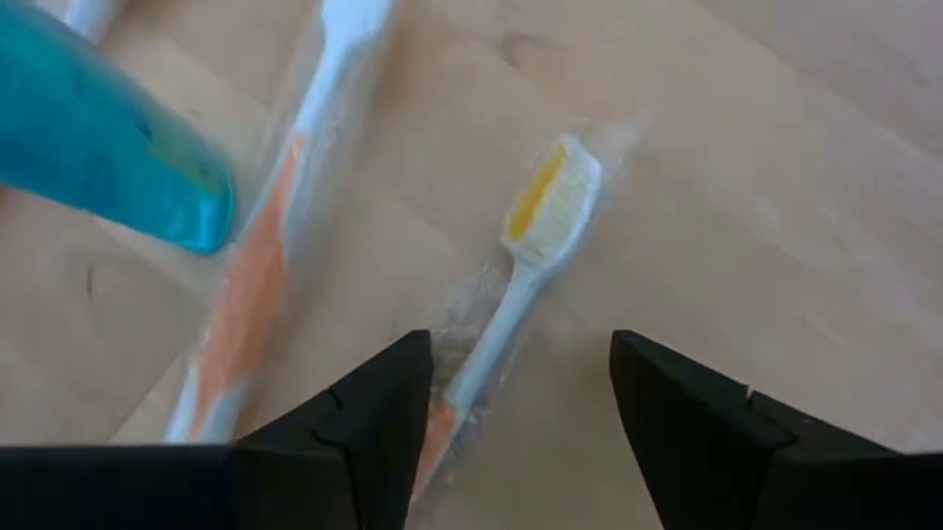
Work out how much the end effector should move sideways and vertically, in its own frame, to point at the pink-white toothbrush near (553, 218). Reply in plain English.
You'd move 0.9 centimetres to the right and 2.7 centimetres up.
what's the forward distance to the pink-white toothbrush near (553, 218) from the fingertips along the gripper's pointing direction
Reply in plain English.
1.5 centimetres in the pointing direction.
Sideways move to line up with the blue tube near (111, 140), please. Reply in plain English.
Best guess: 6.7 centimetres to the left.
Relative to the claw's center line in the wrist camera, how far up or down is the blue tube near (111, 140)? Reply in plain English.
About 4.8 centimetres up.
